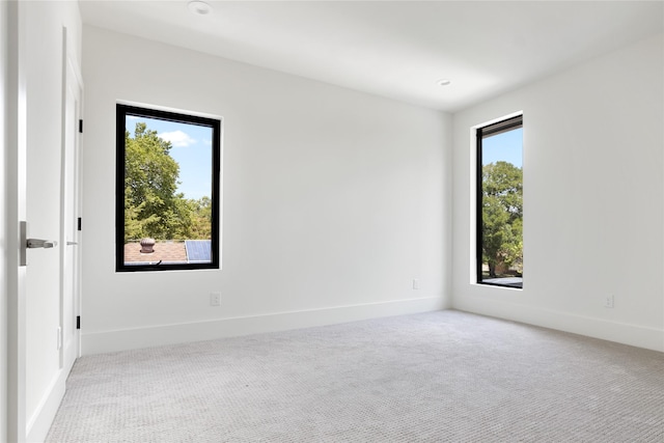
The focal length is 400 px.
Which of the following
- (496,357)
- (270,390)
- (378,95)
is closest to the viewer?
(270,390)

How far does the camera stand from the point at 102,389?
2.35m

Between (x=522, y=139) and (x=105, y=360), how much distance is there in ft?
14.5

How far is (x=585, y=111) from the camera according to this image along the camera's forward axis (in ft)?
12.2

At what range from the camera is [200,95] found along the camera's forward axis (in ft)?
11.7

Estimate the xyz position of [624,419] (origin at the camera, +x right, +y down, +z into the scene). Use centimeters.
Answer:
(145, 99, 200)

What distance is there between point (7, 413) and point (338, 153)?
351 centimetres

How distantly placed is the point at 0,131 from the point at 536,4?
3142 millimetres

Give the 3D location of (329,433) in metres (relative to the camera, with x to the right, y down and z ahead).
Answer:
(-0.01, 0.97, 1.85)

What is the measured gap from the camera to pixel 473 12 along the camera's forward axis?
2902mm

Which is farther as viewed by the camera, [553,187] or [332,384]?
[553,187]

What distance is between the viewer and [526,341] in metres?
3.45

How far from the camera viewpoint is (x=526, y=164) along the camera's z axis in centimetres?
423

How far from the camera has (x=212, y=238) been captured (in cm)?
369

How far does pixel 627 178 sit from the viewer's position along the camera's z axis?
134 inches

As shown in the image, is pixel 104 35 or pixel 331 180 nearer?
pixel 104 35

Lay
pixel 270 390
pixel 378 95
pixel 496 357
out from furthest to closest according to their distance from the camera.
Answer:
pixel 378 95 → pixel 496 357 → pixel 270 390

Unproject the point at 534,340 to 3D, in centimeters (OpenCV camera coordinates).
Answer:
(176, 103, 348)

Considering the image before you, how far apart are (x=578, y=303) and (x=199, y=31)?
4.08 meters

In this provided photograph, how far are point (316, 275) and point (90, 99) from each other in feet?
8.16

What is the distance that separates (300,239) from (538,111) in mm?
2760

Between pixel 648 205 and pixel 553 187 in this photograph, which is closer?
pixel 648 205

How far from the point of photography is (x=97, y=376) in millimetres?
2576
